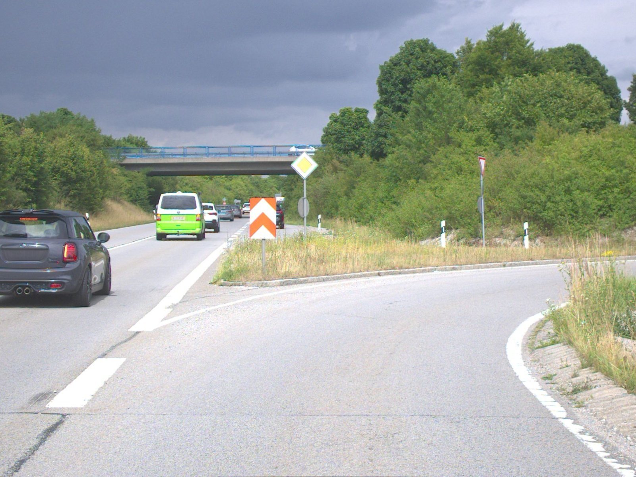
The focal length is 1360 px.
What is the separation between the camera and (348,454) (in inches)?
323

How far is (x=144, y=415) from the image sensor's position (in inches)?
379

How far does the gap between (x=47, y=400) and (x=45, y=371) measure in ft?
6.20

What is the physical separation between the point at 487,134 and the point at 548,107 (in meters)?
2.89

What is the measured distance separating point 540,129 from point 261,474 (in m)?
52.4

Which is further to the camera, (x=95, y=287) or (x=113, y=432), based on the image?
(x=95, y=287)

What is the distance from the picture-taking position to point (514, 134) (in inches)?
2353

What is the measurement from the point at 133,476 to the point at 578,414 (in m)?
3.73

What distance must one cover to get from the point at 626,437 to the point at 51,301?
508 inches

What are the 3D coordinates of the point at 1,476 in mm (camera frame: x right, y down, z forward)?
(-1759, 1313, 7578)

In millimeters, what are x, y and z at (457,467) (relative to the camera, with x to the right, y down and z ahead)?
(805, 1316, 7886)

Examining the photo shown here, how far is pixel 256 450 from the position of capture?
27.4ft

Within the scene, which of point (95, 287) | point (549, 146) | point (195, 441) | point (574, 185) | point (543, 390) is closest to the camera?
point (195, 441)

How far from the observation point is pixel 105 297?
70.0 feet

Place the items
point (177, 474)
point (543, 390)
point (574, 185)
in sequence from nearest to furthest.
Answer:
point (177, 474) < point (543, 390) < point (574, 185)

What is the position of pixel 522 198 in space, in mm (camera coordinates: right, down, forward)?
(7533, -1459, 50092)

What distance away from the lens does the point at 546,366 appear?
1291 cm

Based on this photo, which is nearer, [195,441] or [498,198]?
[195,441]

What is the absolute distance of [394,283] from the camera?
82.2 ft

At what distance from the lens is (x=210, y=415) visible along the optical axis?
978cm

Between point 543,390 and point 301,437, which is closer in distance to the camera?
point 301,437

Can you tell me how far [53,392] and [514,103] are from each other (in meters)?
52.0

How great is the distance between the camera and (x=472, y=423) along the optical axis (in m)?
9.46
